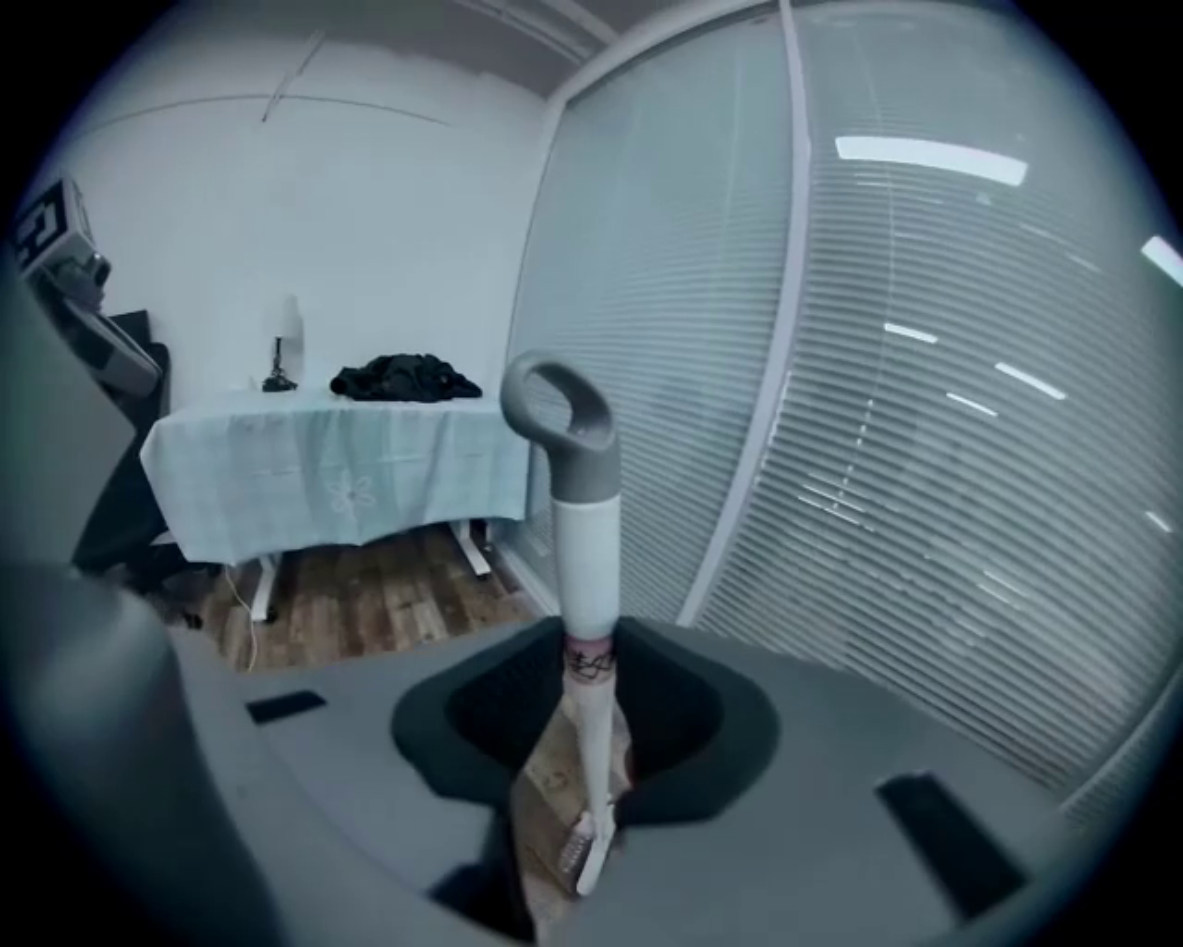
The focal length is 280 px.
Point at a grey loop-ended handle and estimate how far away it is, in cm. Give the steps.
Location: (585, 452)
Opposite edges: (537, 443), (605, 402)
Apparent size = sqrt((605 - 537)^2 + (443 - 402)^2) = 79 px
True size: about 2.5 cm
Distance = focal length * true size / apparent size = 280 * 2.5 / 79 = 8.9 cm
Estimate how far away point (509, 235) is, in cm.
106.1
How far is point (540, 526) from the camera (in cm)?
107.8
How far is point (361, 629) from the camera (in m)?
0.757
